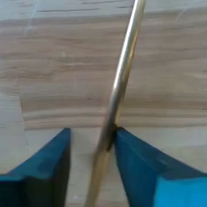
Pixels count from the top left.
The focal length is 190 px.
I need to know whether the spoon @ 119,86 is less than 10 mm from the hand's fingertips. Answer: no
